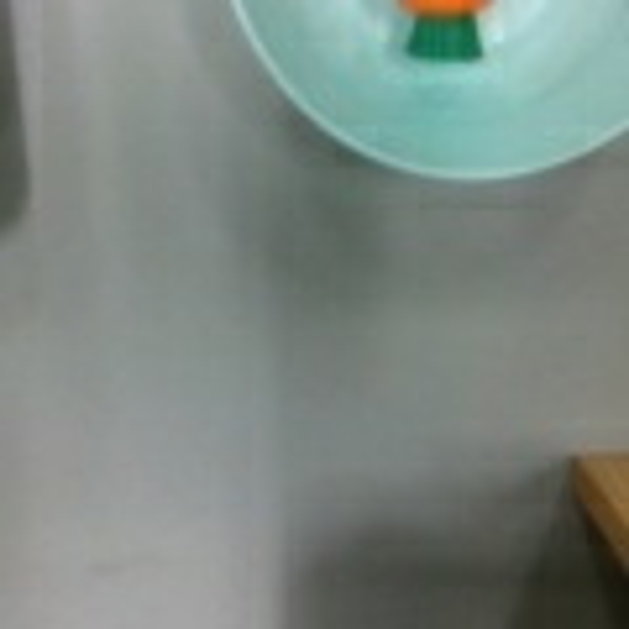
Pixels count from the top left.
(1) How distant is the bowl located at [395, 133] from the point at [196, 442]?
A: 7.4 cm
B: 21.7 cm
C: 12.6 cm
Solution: C
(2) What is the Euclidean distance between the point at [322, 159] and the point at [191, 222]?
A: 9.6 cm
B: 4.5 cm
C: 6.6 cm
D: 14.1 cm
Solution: B
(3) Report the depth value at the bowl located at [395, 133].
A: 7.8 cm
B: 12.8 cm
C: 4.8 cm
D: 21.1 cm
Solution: D
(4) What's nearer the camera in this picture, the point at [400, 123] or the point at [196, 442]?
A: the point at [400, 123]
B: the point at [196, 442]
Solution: A
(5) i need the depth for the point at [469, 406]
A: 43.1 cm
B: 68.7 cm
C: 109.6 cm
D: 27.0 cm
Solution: D
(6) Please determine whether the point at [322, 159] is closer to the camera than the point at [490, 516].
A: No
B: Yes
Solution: B
